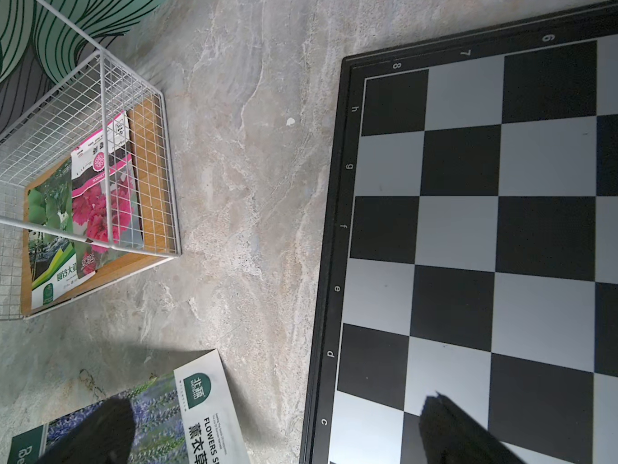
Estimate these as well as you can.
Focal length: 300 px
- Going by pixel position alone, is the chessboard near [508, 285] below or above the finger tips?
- Above
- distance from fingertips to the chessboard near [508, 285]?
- Approximately 14.8cm
